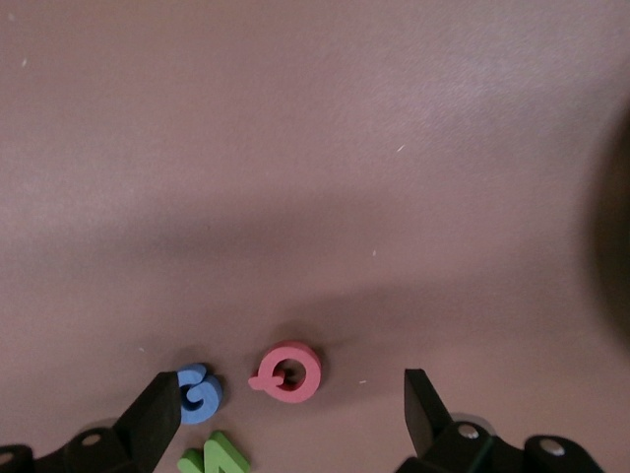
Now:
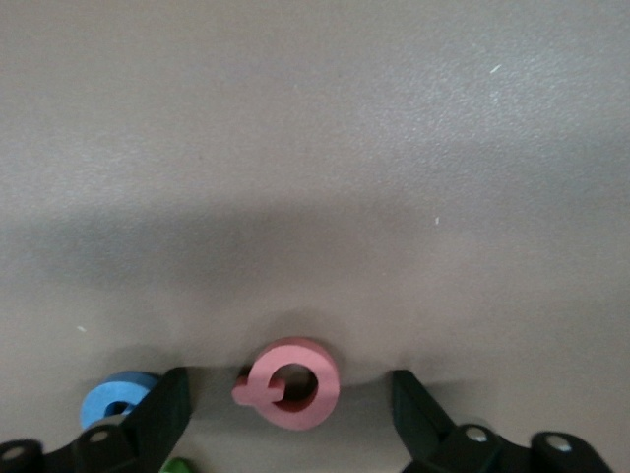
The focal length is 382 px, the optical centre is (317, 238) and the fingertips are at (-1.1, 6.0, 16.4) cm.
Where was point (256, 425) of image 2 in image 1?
[268, 401]
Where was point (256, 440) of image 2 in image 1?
[270, 412]
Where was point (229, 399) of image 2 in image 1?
[247, 386]
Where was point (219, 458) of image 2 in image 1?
[245, 427]
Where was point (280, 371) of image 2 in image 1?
[280, 364]
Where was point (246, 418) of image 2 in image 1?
[260, 397]
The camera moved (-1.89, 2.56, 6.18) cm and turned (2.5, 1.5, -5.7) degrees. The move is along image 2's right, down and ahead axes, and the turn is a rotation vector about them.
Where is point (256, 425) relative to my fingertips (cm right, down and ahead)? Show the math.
In image 1: (268, 401)
Lens distortion: small
Without the rotation = (268, 401) rotated by (-2.5, -1.5, 5.7) degrees = (240, 415)
Disparity in x = 240 − 256 = -16 px
Pixels from centre = 240 − 317 = -77 px
Depth = (focal length × move right − pixels from centre × move ahead) ÷ disparity = (382 × (-1.89) − (-77) × 6.18) ÷ (-16) = (-721.98 − (-475.86)) ÷ (-16) = -246.12 ÷ (-16) = 15.4 cm
Right of the camera = (x − centre x) × depth ÷ focal length = (256 − 317) × 15.4 ÷ 382 = -2.5 cm
Down from the camera = (y − centre y) × depth ÷ focal length = (425 − 238) × 15.4 ÷ 382 = 7.5 cm
Offset = (right, down, depth) − fingertips = (-2.5, 7.5, 15.4) − (-1.1, 6.0, 16.4) = (-1.4, 1.5, -1.0) cm
Between the fingers? maybe
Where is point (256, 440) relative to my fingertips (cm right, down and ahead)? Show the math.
In image 1: (270, 412)
Lens distortion: small
Without the rotation = (270, 412) rotated by (-2.5, -1.5, 5.7) degrees = (240, 427)
Disparity in x = 240 − 256 = -16 px
Pixels from centre = 240 − 317 = -77 px
Depth = (focal length × move right − pixels from centre × move ahead) ÷ disparity = (382 × (-1.89) − (-77) × 6.18) ÷ (-16) = (-721.98 − (-475.86)) ÷ (-16) = -246.12 ÷ (-16) = 15.4 cm
Right of the camera ≈ -2.5 cm
Down from the camera ≈ 8.3 cm
Offset = (right, down, depth) − fingertips = (-2.5, 8.3, 15.4) − (-1.1, 6.0, 16.4) = (-1.4, 2.3, -1.0) cm
Between the fingers? no
